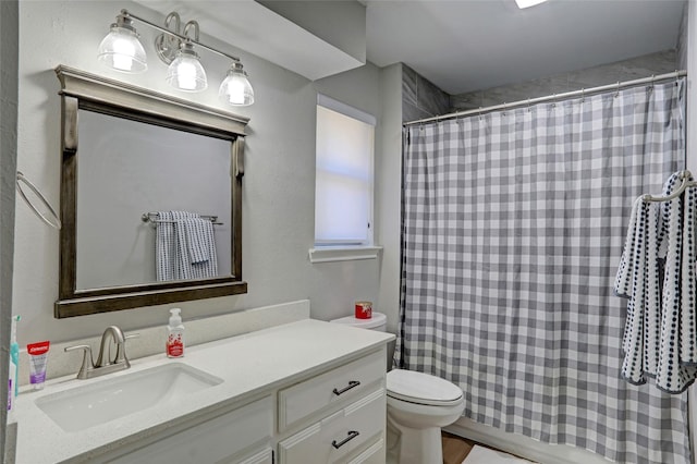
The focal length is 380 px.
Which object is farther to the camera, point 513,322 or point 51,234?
point 513,322

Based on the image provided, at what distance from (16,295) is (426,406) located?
67.8 inches

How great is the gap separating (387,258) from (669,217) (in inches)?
64.4

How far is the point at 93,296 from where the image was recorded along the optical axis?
1.30m

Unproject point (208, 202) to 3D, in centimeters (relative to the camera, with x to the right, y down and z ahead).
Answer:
(-61, -13, 165)

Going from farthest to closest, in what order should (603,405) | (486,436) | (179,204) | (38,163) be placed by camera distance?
(486,436) > (603,405) > (179,204) > (38,163)

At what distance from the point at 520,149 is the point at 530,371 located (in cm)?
130

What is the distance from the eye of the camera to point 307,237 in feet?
7.00

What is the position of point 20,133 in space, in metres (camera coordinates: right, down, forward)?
(-1.02, -0.31, 1.17)

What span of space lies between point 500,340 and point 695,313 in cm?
111

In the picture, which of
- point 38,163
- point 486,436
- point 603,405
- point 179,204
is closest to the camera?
point 38,163

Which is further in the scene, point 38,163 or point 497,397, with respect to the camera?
point 497,397

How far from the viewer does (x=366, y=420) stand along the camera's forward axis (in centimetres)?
160

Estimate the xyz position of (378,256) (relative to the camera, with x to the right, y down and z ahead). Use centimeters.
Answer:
(22, 18, 273)

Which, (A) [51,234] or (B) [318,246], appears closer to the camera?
(A) [51,234]

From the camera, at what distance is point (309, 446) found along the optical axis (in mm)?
1345

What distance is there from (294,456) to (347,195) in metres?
1.60

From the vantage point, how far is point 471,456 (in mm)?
2230

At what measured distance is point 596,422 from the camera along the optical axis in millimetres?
1997

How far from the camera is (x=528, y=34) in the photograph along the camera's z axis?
7.39 ft

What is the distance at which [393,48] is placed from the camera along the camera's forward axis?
243 centimetres

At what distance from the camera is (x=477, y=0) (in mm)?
1923

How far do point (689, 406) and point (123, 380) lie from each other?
93.3 inches
